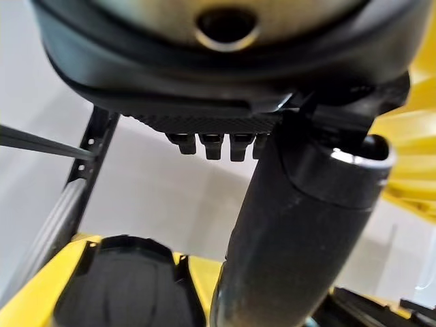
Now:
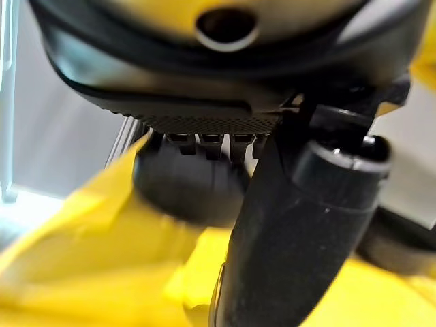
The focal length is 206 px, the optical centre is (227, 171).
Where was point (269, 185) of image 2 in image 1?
on the gripper
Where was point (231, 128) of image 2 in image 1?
on the gripper
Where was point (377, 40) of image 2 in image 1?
on the gripper
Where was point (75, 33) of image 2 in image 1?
on the gripper
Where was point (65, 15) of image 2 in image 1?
on the gripper
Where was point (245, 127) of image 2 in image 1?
on the gripper
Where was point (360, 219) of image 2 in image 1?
on the gripper
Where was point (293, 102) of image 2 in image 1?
on the gripper
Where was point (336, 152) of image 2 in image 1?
moved
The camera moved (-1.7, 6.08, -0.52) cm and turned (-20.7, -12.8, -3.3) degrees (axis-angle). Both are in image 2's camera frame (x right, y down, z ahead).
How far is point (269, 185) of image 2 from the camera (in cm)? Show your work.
Match in image 1: it moves with the camera, so can't triangulate
Estimated depth ≈ 7.3 cm
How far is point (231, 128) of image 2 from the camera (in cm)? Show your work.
Match in image 1: it moves with the camera, so can't triangulate
Estimated depth ≈ 8.5 cm
